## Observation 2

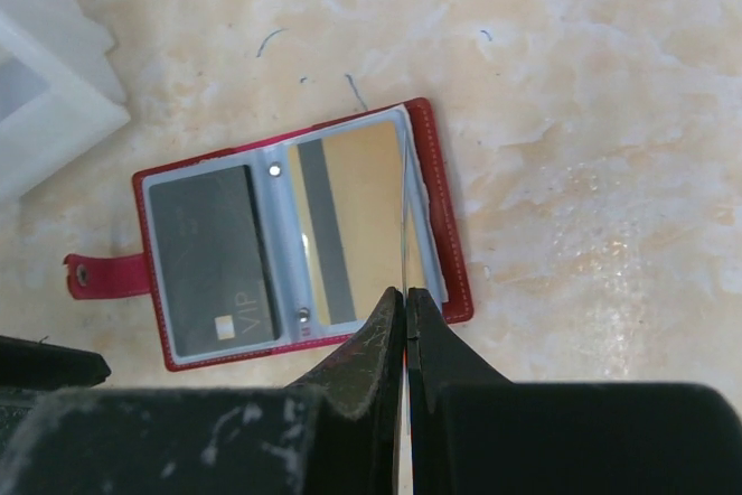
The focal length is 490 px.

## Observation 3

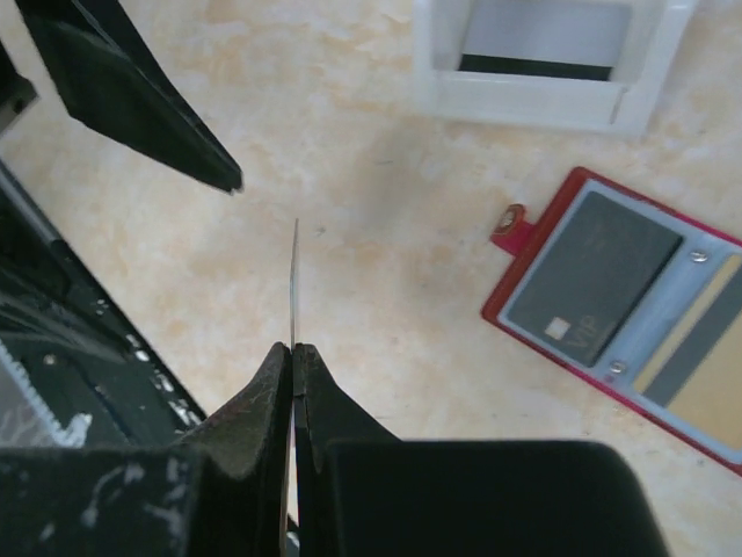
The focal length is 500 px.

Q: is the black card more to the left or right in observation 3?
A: right
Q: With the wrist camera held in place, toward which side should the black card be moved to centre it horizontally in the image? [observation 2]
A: right
